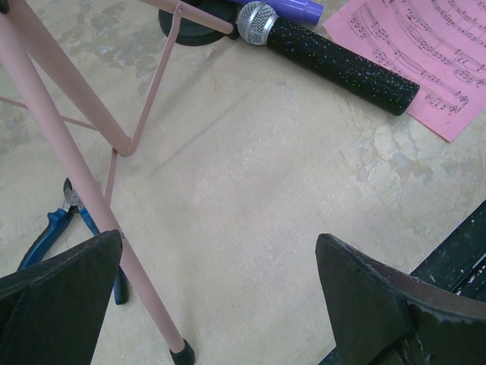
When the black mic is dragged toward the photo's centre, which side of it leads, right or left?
Left

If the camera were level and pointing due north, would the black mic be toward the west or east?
East

